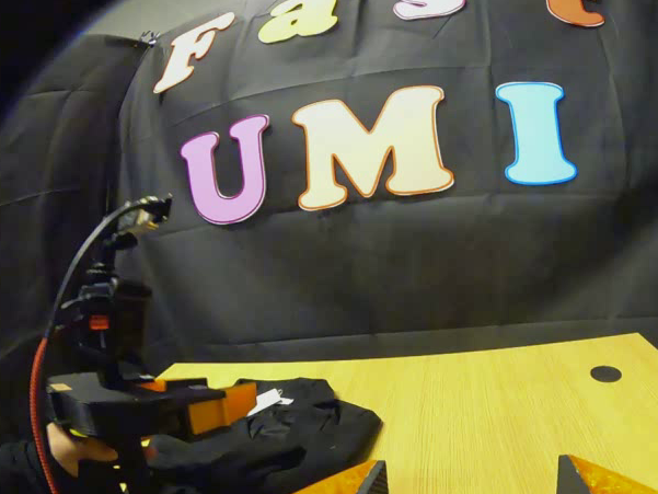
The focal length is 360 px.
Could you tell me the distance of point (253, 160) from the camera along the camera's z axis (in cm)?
90.7

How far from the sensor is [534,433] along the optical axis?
0.33m

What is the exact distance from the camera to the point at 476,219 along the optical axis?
2.469 ft

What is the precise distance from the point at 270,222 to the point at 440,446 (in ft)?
2.29

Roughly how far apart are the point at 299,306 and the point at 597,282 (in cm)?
73.8

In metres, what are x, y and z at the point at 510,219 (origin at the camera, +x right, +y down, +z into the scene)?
(0.390, -0.084, 0.728)

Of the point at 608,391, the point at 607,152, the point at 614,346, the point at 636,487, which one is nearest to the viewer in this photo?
the point at 636,487

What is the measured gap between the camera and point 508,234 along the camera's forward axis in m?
0.73

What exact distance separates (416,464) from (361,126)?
0.77 metres

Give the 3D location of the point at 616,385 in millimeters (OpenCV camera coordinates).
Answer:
(411, 214, 362)

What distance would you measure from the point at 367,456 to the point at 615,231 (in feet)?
2.52

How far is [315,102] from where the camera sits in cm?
84.8

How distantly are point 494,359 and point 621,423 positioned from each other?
11.04 inches

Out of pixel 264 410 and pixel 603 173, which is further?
pixel 603 173

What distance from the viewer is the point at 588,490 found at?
6.7cm

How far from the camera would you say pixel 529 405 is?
0.39m

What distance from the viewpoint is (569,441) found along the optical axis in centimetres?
28.8

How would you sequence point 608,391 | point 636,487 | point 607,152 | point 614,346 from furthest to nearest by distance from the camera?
point 607,152 > point 614,346 > point 608,391 > point 636,487

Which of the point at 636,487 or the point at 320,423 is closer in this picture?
the point at 636,487

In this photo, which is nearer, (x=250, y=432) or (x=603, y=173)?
(x=250, y=432)

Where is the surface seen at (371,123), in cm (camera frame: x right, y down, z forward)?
(7.3, -33.0, 80.7)

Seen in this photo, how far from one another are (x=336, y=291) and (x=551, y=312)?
52.3 cm

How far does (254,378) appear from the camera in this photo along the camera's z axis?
69.9 cm
